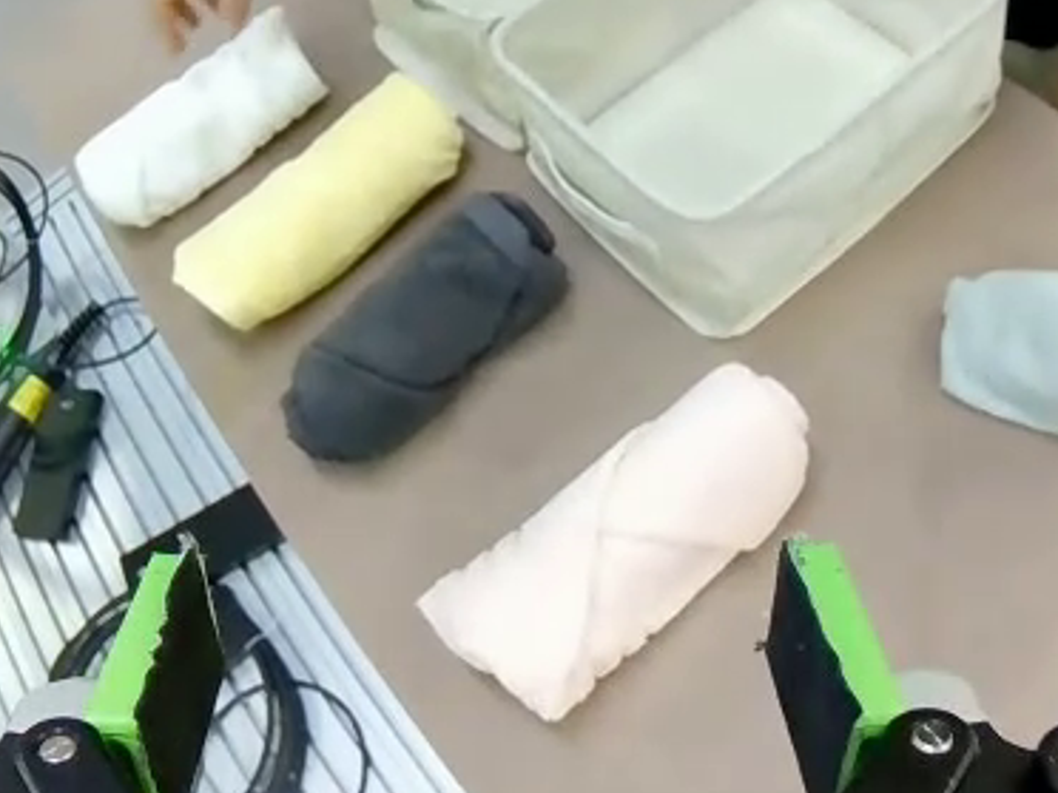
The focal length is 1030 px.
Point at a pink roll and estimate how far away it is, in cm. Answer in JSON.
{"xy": [544, 612], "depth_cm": 50.6}
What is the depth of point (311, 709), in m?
0.73
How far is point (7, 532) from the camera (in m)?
0.88
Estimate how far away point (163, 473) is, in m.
0.88
